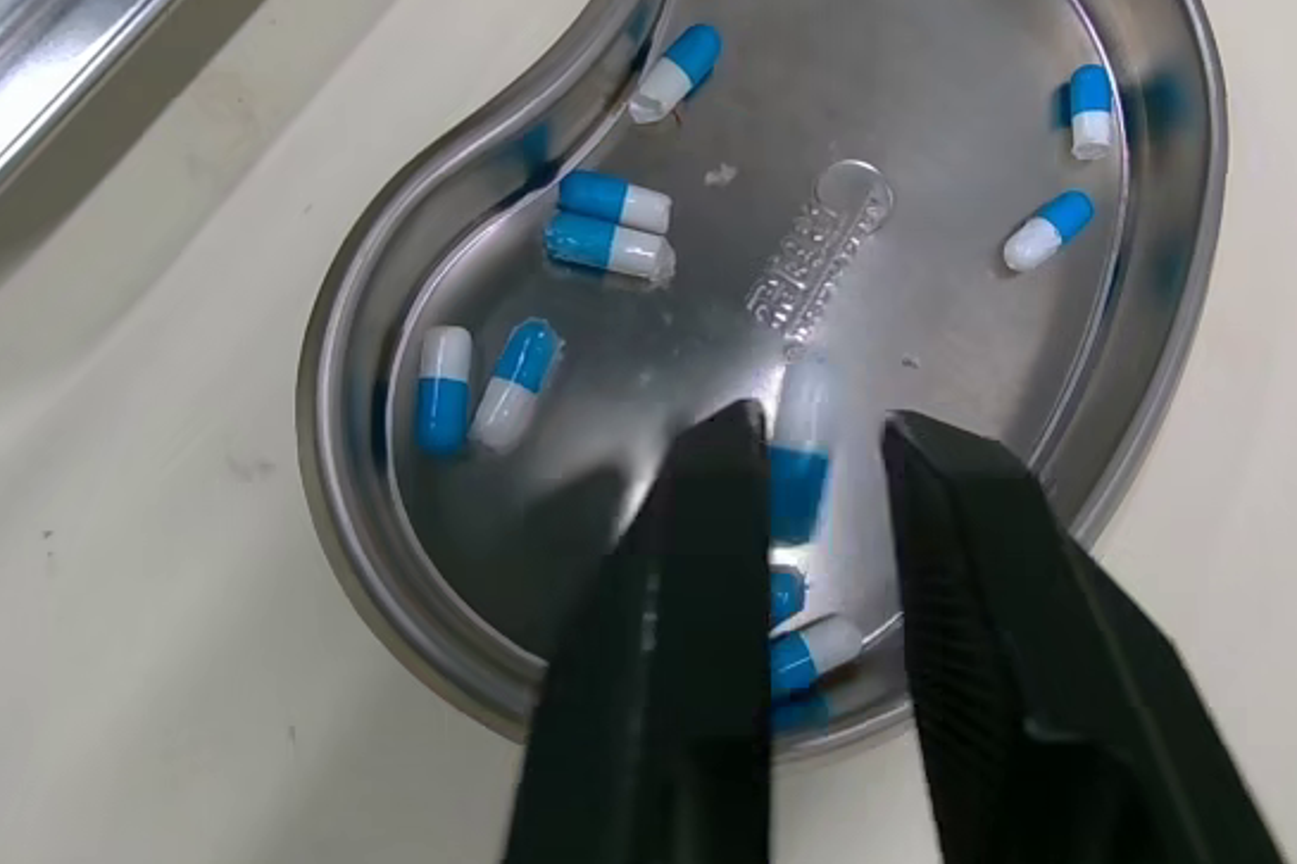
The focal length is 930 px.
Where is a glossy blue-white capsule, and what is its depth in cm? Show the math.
Position in the image: (448, 346)
Opposite edges: (439, 453), (448, 327)
Span in the image = √((448 - 439)² + (453 - 327)²) = 126 px
True span ≈ 1.9 cm
Distance = focal length × true span / span in the image = 930 × 1.9 / 126 = 14.0 cm
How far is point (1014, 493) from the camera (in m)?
0.079
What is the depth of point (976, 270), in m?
0.171
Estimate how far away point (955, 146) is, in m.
0.175
